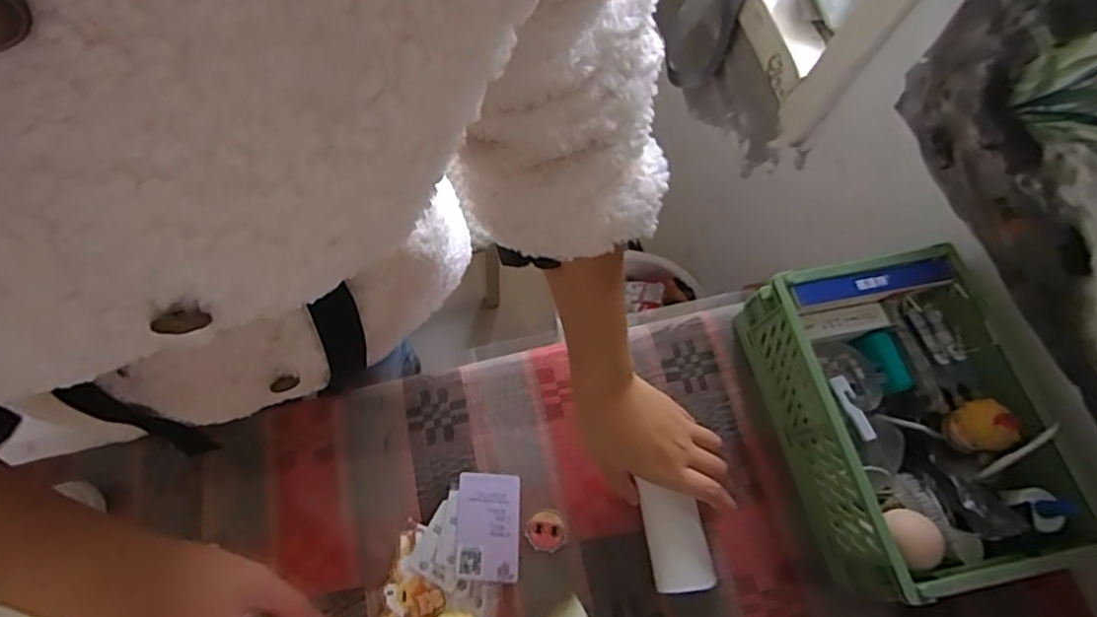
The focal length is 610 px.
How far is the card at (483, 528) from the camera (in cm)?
52.8
